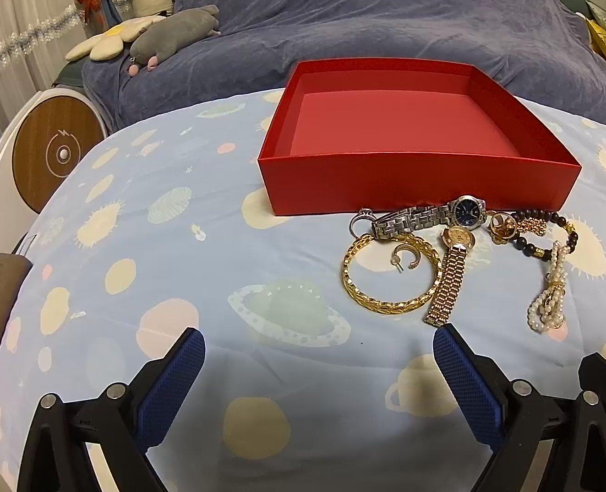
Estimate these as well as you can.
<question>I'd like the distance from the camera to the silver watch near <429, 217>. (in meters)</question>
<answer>0.178 m.</answer>
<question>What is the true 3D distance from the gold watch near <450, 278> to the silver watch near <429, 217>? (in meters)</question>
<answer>0.048 m.</answer>
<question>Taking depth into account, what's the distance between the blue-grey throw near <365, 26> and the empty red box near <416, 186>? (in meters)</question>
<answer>0.832 m.</answer>
